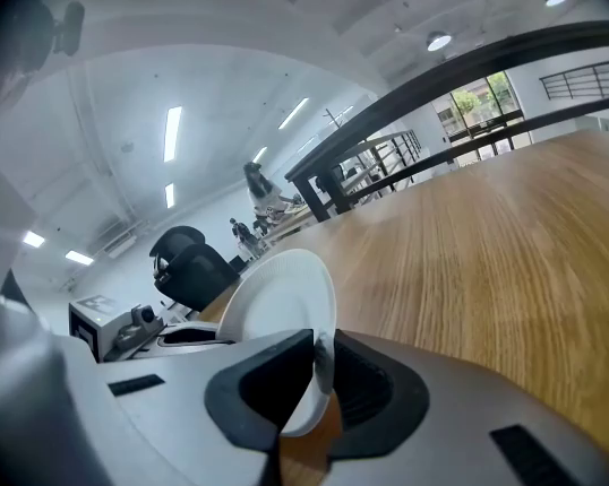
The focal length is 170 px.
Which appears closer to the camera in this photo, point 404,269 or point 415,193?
point 404,269

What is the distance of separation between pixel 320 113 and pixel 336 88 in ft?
3.065

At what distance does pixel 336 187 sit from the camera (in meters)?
0.695

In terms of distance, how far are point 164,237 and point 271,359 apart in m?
0.833

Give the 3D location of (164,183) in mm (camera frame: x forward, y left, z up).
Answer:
(3718, 3652, 1548)

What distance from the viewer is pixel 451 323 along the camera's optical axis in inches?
3.82

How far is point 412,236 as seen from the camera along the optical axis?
0.227 meters

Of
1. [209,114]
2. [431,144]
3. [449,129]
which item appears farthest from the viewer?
[431,144]

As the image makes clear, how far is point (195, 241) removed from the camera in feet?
2.348

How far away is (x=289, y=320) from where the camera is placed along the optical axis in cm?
14.0

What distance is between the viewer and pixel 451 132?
453.4 cm

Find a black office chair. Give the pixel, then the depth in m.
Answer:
(191,259), 0.631 m

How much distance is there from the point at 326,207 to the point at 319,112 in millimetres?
5388

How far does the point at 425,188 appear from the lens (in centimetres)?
34.8

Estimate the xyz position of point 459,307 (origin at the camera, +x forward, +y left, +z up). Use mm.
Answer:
(101, -124, -53)

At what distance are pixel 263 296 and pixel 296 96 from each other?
5.858 m

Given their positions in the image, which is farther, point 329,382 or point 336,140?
point 336,140

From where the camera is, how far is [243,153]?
534.0cm
